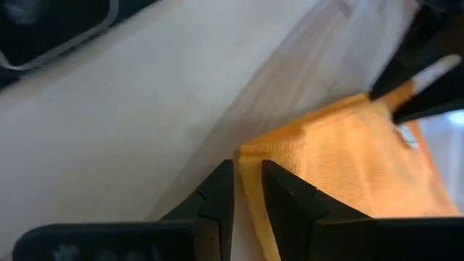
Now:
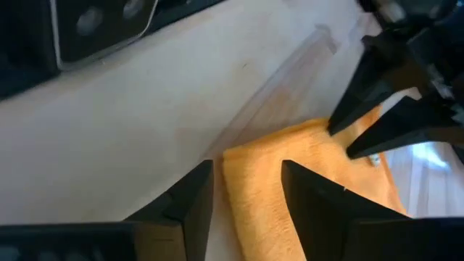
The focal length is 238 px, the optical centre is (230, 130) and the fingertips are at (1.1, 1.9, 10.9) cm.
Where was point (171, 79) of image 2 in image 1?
[154, 69]
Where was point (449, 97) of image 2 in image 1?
out of view
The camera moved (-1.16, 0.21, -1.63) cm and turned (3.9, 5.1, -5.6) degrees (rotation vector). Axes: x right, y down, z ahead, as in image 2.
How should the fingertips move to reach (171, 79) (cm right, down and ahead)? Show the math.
Same point in image 1: (154, 69)
Lens distortion: small
Without the rotation = (154, 69) rotated by (-3.9, -5.1, 5.6) degrees = (137, 76)
Parallax in x = 137 − 171 = -34 px
Pixels from centre = 137 − 230 = -93 px
Depth = (focal length × move right − pixels from centre × move ahead) / parallax = (238 × (-1.16) − (-93) × (-1.63)) / (-34) = (-276.08 − 151.59) / (-34) = -427.67 / (-34) = 12.6 cm
Right of the camera = (x − centre x) × depth / focal length = (171 − 230) × 12.6 / 238 = -3.1 cm
Down from the camera = (y − centre y) × depth / focal length = (79 − 130) × 12.6 / 238 = -2.7 cm
Offset = (right, down, depth) − fingertips = (-3.1, -2.7, 12.6) − (1.1, 1.9, 10.9) = (-4.2, -4.6, 1.7) cm
Between the fingers? no
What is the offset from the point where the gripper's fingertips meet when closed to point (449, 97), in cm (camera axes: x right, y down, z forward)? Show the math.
Same point in image 1: out of view, so can't triangulate
Estimated depth ≈ 16.3 cm
Right of the camera ≈ 15.2 cm
Down from the camera ≈ -2.3 cm
Offset = (right, down, depth) − fingertips = (15.2, -2.3, 16.3) − (1.1, 1.9, 10.9) = (14.1, -4.2, 5.4) cm
Between the fingers? no
